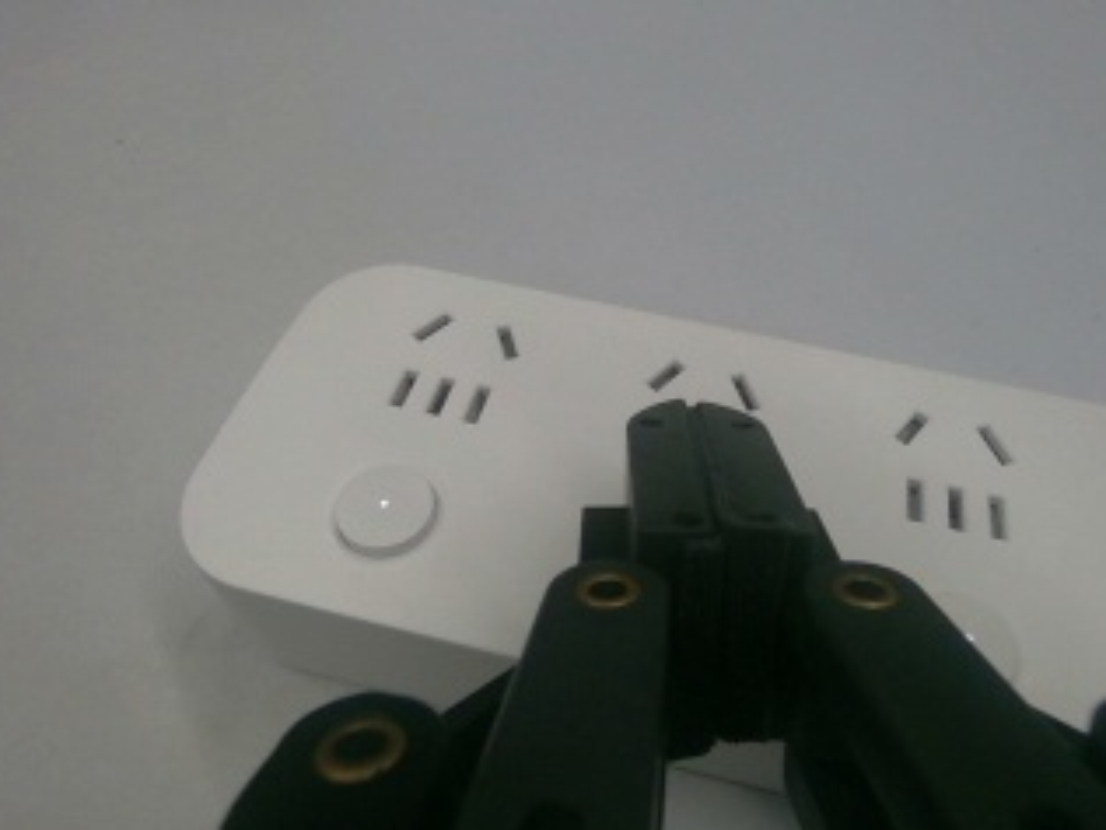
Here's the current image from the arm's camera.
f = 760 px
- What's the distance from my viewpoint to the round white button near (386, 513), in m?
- It's 0.112 m away.
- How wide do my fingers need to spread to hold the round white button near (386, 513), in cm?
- Around 1.5 cm, I'd say.
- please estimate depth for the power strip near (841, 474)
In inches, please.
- The power strip near (841, 474) sits about 4.8 in away.
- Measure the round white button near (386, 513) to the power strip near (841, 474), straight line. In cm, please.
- Estimated: 7.1 cm.
